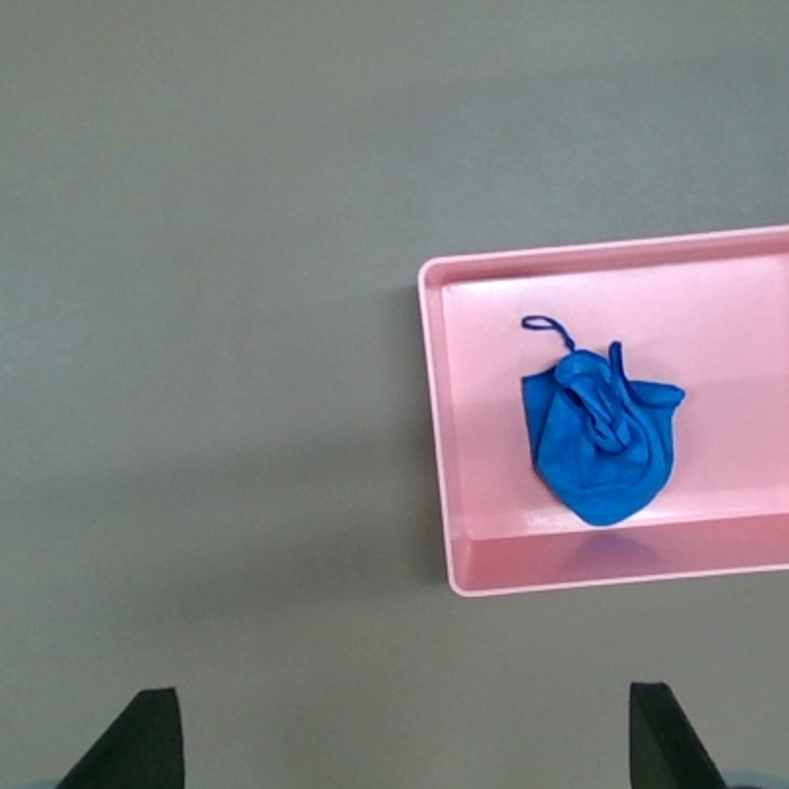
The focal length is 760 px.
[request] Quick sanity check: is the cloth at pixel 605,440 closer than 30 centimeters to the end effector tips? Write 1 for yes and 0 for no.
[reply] 0
